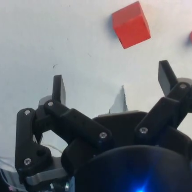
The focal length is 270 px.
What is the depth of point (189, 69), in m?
0.562
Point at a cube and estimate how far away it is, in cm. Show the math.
Pixel: (131, 30)
Edges: (123, 8), (138, 43)
Span in pixels = √((138 − 123)² + (43 − 8)²) = 38 px
Actual span ≈ 6.6 cm
Distance from the camera = focal length × actual span ÷ span in pixels = 270 × 6.6 ÷ 38 = 46.9 cm
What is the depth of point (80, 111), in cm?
67.3
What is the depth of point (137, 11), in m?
0.444
